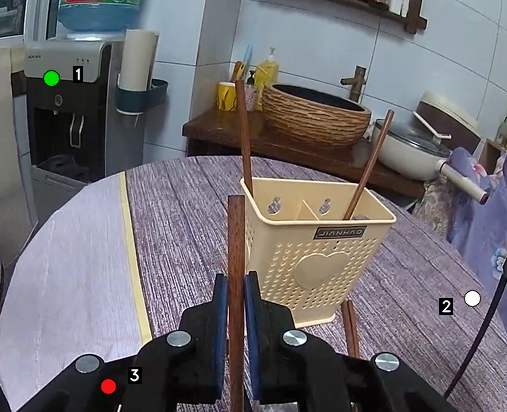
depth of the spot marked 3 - 6.3cm
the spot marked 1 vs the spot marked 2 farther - The spot marked 1
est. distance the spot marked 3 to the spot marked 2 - 57.6cm
